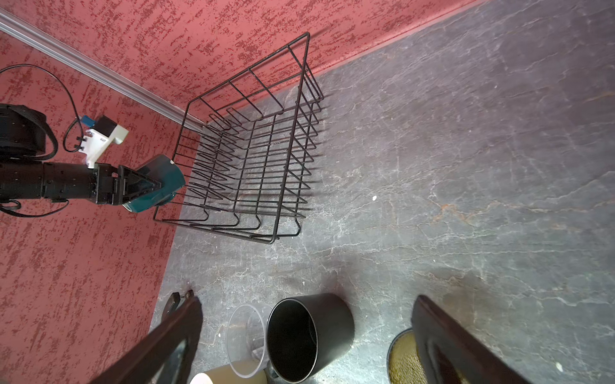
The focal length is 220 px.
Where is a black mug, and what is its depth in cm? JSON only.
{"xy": [302, 328], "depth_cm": 32.9}
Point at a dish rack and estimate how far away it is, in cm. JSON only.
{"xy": [242, 156], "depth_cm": 59.5}
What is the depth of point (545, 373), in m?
0.201
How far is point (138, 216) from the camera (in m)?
0.691
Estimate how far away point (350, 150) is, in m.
0.395
